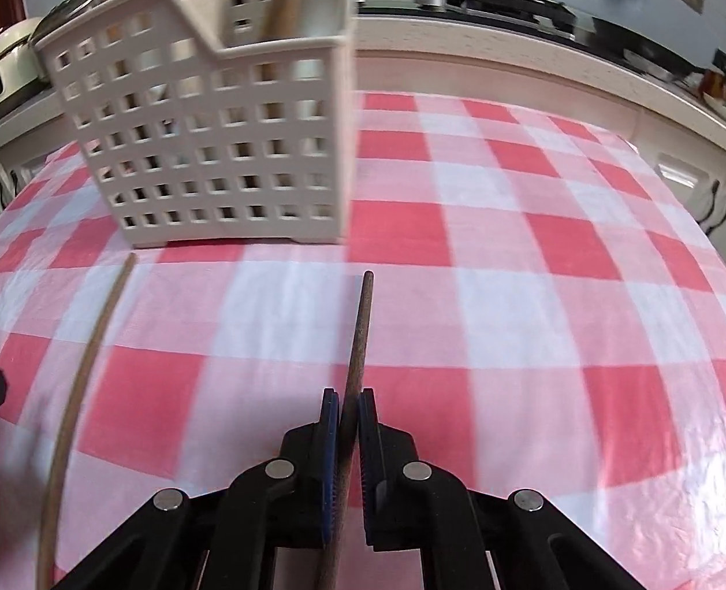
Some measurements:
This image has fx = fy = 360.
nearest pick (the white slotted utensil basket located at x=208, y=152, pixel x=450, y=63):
white slotted utensil basket located at x=208, y=152
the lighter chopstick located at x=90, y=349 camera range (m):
0.14
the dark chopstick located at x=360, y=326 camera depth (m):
0.15
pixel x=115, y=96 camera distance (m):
0.12
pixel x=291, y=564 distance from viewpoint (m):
0.09
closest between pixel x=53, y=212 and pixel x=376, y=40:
pixel x=53, y=212
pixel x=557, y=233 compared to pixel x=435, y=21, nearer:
pixel x=557, y=233
